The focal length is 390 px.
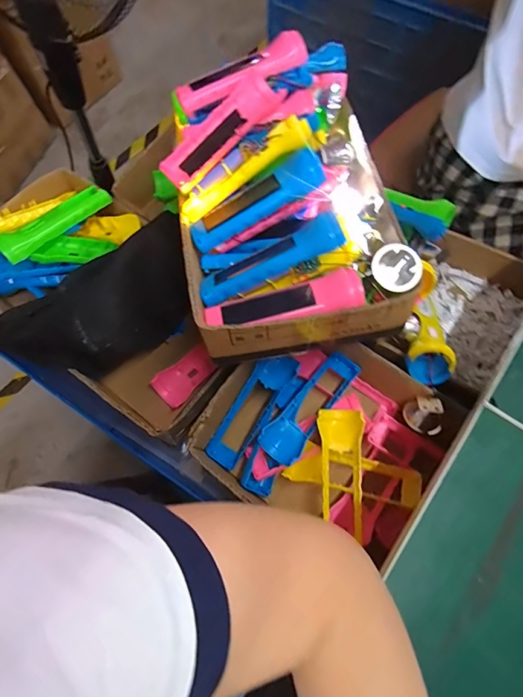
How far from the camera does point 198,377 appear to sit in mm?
524

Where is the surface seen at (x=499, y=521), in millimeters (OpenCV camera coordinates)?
(183, 133, 298)

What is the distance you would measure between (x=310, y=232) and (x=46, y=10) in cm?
53.2

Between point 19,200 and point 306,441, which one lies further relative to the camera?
point 19,200

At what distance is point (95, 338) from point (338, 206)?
324mm

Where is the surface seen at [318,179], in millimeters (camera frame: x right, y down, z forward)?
(59, -176, 404)

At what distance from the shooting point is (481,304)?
1.861 feet

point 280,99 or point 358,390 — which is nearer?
point 280,99

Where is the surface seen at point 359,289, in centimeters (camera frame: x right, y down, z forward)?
(9.4, -5.7, 37.5)

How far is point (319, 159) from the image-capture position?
39.9 cm

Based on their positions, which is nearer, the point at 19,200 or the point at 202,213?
the point at 202,213

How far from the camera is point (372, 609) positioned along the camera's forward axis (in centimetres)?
22.0

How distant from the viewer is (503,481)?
1.012 ft

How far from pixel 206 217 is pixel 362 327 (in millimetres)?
210

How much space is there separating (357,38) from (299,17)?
0.15m

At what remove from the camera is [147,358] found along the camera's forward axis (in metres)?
0.56

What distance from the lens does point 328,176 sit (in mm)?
413

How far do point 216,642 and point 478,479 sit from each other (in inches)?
9.77

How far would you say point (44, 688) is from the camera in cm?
10.5

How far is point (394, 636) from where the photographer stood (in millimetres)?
223

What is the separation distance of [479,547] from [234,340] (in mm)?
259

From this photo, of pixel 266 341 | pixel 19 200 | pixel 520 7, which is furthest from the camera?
pixel 19 200

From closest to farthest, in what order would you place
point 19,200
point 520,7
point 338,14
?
point 520,7
point 19,200
point 338,14
